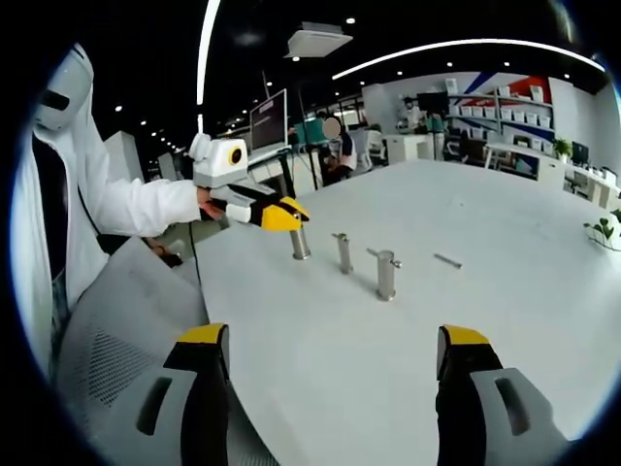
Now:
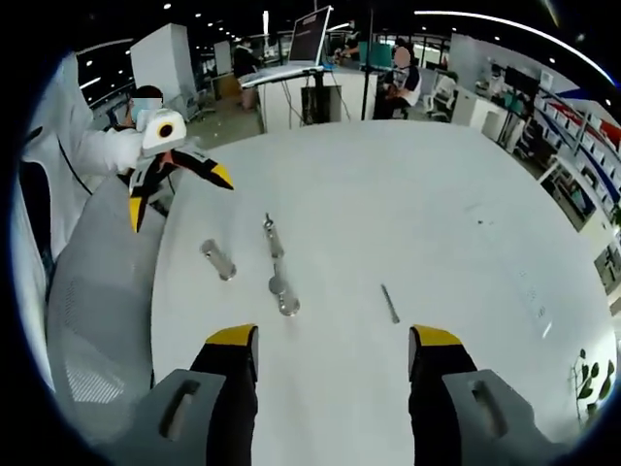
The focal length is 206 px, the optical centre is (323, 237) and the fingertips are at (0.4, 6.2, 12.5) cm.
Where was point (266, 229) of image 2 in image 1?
[341, 240]
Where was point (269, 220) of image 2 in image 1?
[340, 233]
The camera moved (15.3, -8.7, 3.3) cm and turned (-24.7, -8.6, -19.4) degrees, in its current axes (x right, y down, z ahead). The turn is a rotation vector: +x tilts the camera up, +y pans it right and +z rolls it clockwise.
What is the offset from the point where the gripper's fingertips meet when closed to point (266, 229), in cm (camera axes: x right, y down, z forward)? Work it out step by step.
In image 1: (341, 240)
Lens distortion: small
Corrected for the turn = (341, 240) rotated by (24.7, 8.6, 19.4) degrees = (390, 159)
Shift in x = 390 − 266 = 124 px
Pixels from centre = 390 − 323 = 67 px
Depth = (focal length × move right − pixels from centre × move ahead) / shift = (206 × 15.3 − 67 × 3.3) / 124 = (3151.8 − 221.1) / 124 = 2930.7 / 124 = 23.6 cm
Right of the camera ≈ -6.7 cm
Down from the camera ≈ -0.9 cm
From the fingertips = (right, down, depth) − fingertips = (-6.7, -0.9, 23.6) − (0.4, 6.2, 12.5) = (-7.1, -7.1, 11.1) cm
Between the fingers? no
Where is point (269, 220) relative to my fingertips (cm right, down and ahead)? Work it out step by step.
In image 1: (340, 233)
Lens distortion: small
Corrected for the turn = (340, 233) rotated by (24.7, 8.6, 19.4) degrees = (392, 151)
Shift in x = 392 − 269 = 123 px
Pixels from centre = 392 − 323 = 69 px
Depth = (focal length × move right − pixels from centre × move ahead) / shift = (206 × 15.3 − 69 × 3.3) / 123 = (3151.8 − 227.7) / 123 = 2924.1 / 123 = 23.8 cm
Right of the camera ≈ -6.4 cm
Down from the camera ≈ -1.9 cm
From the fingertips = (right, down, depth) − fingertips = (-6.4, -1.9, 23.8) − (0.4, 6.2, 12.5) = (-6.8, -8.1, 11.3) cm
Between the fingers? no
